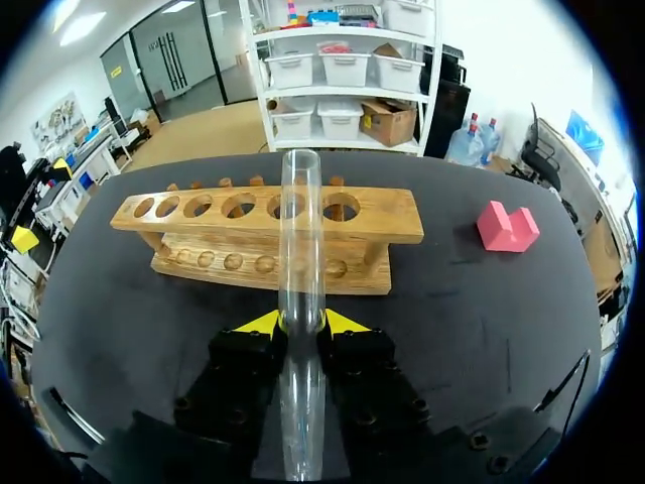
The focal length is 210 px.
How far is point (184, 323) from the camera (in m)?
0.160
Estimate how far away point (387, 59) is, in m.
0.851
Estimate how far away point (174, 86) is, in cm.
236.0
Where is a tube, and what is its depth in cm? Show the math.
Position in the image: (300, 279)
Edge pixels: (280, 315), (324, 314)
Size in pixels = √((324 - 280)² + (315 - 314)²) = 44 px
Physical size ≈ 2.0 cm
Depth = focal length · physical size / size in pixels = 210 · 2.0 / 44 = 9.5 cm
